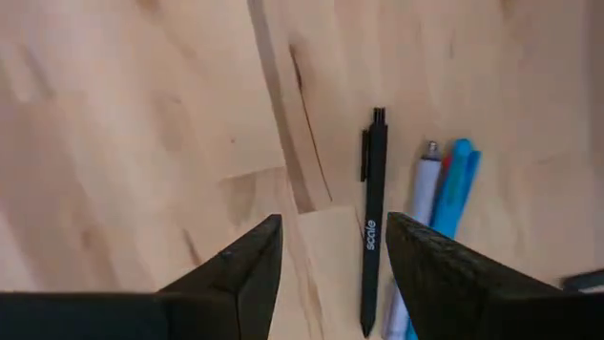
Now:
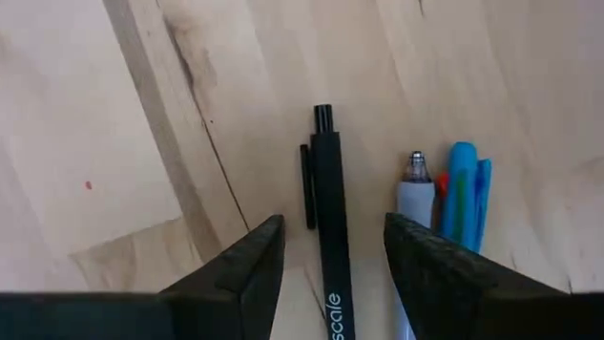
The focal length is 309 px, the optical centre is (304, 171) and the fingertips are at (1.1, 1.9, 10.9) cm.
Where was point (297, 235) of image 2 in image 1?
[353, 182]
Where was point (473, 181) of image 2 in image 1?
[466, 164]
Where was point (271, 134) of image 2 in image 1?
[345, 117]
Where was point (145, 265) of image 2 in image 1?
[260, 193]
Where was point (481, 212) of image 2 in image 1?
[468, 183]
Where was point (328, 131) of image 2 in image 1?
[381, 124]
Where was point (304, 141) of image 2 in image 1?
[365, 128]
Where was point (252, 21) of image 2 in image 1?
[341, 51]
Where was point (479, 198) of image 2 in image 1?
[468, 175]
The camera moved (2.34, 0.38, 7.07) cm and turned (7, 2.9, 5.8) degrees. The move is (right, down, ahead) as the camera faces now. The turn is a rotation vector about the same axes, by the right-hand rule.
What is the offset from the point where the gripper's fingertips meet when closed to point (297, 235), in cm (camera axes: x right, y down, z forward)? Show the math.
Match in image 1: (353, 182)
Lens distortion: small
With the camera's turn undone = (353, 182) rotated by (-7, -2.9, -5.8) degrees = (340, 216)
Disparity in x = 340 - 297 = 43 px
Pixels from centre = 340 - 304 = 36 px
Depth = (focal length × move right - pixels from centre × move ahead) / disparity = (309 × 2.34 - 36 × 7.07) / 43 = (723.06 - 254.52) / 43 = 468.54 / 43 = 10.9 cm
Right of the camera = (x - centre x) × depth / focal length = (297 - 304) × 10.9 / 309 = -0.2 cm
Down from the camera = (y - centre y) × depth / focal length = (235 - 171) × 10.9 / 309 = 2.3 cm
Offset = (right, down, depth) - fingertips = (-0.2, 2.3, 10.9) - (1.1, 1.9, 10.9) = (-1.3, 0.4, 0.0) cm
Between the fingers? yes
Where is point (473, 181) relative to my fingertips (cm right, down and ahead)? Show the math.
Match in image 1: (466, 164)
Lens distortion: small
With the camera's turn undone = (466, 164) rotated by (-7, -2.9, -5.8) degrees = (447, 186)
Disparity in x = 447 - 473 = -26 px
Pixels from centre = 447 - 304 = 143 px
Depth = (focal length × move right - pixels from centre × move ahead) / disparity = (309 × 2.34 - 143 × 7.07) / (-26) = (723.06 - 1011.01) / (-26) = -287.95 / (-26) = 11.1 cm
Right of the camera = (x - centre x) × depth / focal length = (473 - 304) × 11.1 / 309 = 6.1 cm
Down from the camera = (y - centre y) × depth / focal length = (181 - 171) × 11.1 / 309 = 0.4 cm
Offset = (right, down, depth) - fingertips = (6.1, 0.4, 11.1) - (1.1, 1.9, 10.9) = (5.0, -1.5, 0.2) cm
Between the fingers? no
